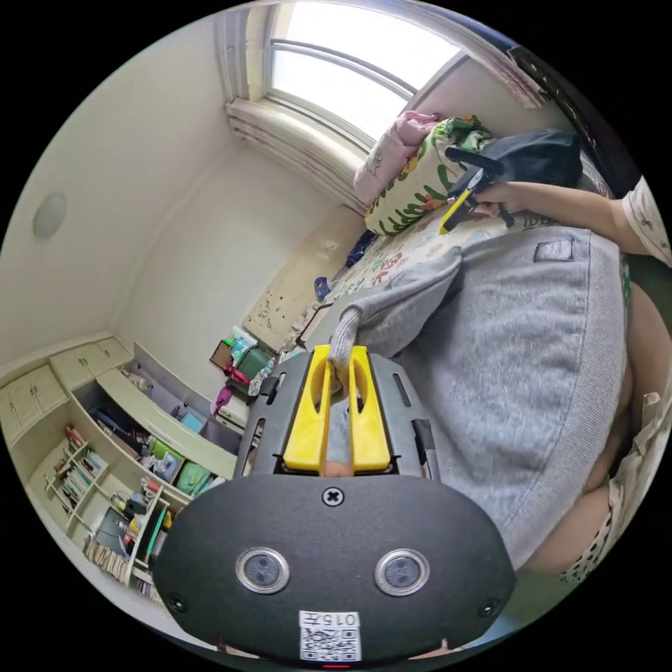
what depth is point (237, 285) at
The camera is 335 centimetres from point (237, 285).

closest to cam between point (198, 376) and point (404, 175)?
Point (404, 175) is nearer.

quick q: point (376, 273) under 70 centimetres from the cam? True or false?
False

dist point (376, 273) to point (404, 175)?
approx 94 centimetres

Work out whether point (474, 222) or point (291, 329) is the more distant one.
It's point (291, 329).

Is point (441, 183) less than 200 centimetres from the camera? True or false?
True

